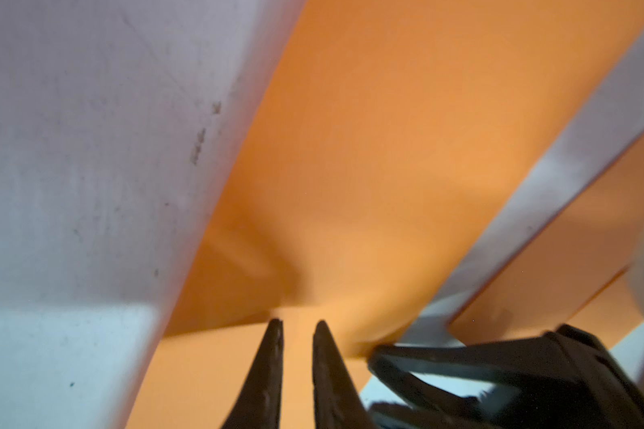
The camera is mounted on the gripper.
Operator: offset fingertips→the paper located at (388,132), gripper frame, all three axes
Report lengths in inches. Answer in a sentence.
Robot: The fingertips will meet the paper located at (388,132) after a gripper-frame move of 1.1 in to the right, 2.5 in up and 0.8 in forward.
